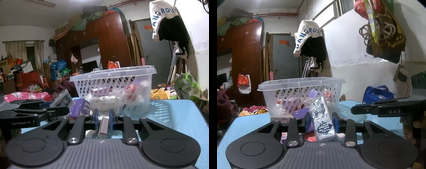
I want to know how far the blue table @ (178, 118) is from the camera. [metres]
0.2 meters

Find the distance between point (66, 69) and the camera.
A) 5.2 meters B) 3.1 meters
B) 3.1 meters

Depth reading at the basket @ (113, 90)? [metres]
0.3 meters

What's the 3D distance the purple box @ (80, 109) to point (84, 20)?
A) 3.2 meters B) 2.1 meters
A) 3.2 meters

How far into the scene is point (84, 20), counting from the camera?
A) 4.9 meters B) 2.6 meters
B) 2.6 meters

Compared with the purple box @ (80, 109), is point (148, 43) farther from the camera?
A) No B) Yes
B) Yes

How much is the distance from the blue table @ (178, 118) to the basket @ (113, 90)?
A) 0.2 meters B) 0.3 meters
A) 0.2 meters

